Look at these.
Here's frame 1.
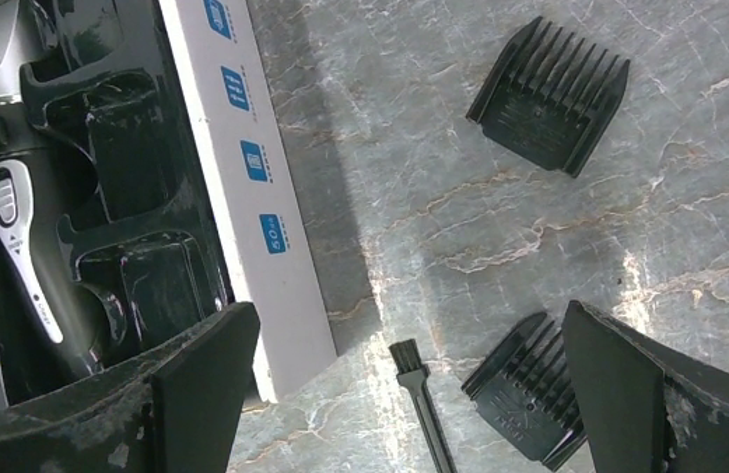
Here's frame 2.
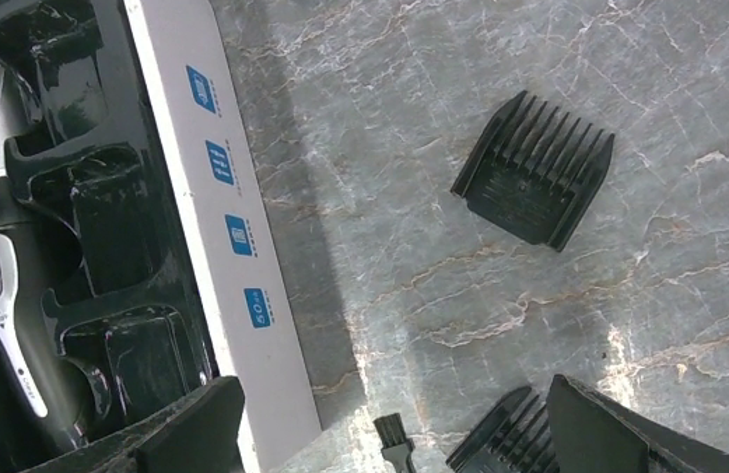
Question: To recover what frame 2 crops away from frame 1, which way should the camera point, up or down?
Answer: down

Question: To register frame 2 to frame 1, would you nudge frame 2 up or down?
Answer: up

